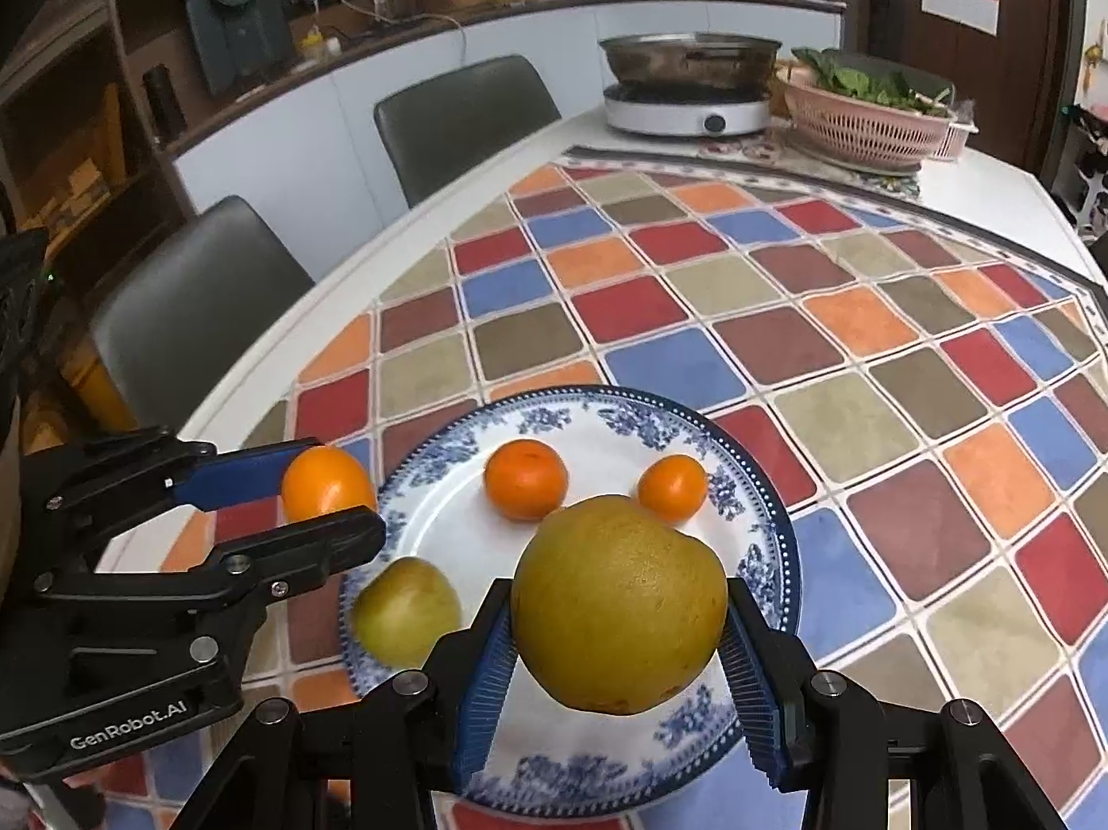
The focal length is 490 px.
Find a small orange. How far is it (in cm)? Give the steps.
Location: (524, 475)
Endpoints: (492, 501), (558, 457)
Size in the image = √((558 − 492)² + (501 − 457)²) = 79 px
Actual size ≈ 3.8 cm
Depth = focal length × actual size ÷ size in the image = 490 × 3.8 ÷ 79 = 23.6 cm
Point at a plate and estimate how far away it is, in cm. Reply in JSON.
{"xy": [555, 762], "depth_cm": 16.4}
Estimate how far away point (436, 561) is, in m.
0.228
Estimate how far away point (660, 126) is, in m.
0.531
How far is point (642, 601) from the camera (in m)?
0.093
